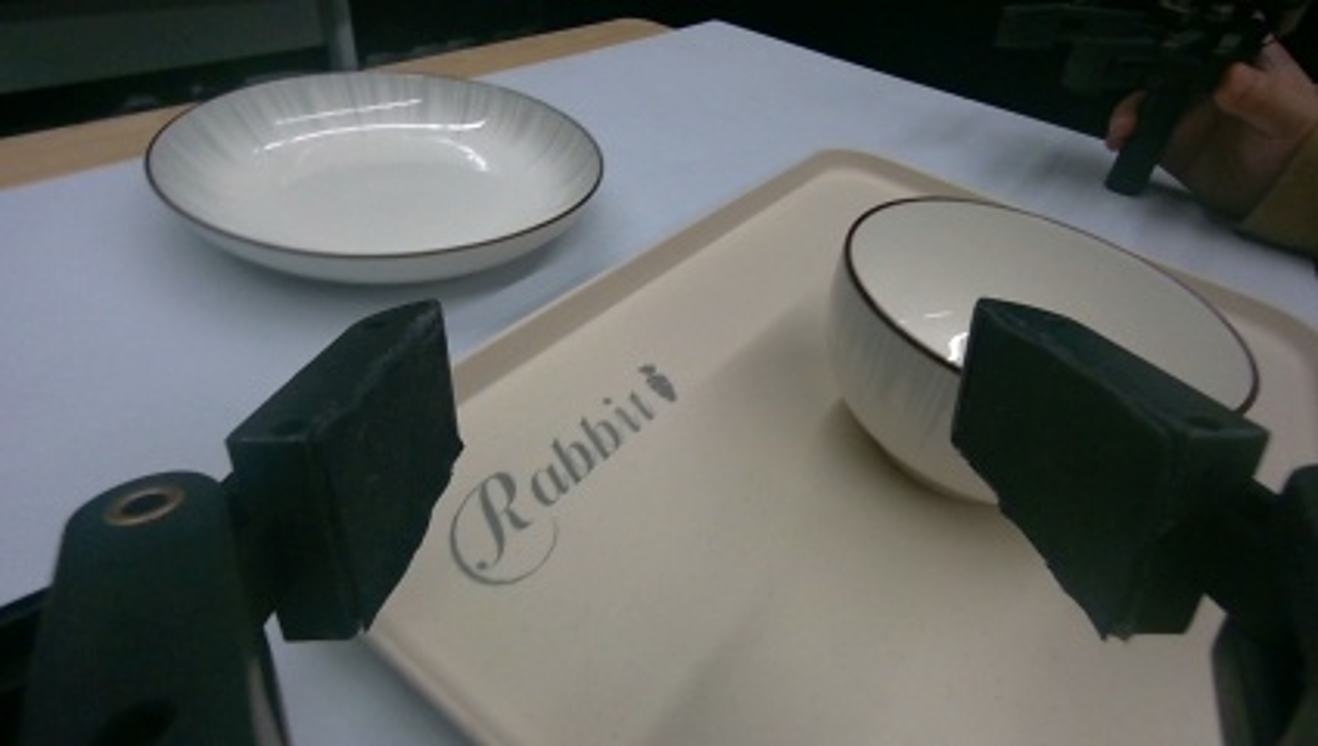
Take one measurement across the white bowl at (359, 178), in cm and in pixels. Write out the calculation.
Real size ≈ 17.2 cm
Opposite edges: (147, 177), (601, 177)
Size in the image = 601 - 147 = 454 px
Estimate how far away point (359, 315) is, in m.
0.248
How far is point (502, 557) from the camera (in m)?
0.179
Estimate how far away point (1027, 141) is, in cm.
50.6
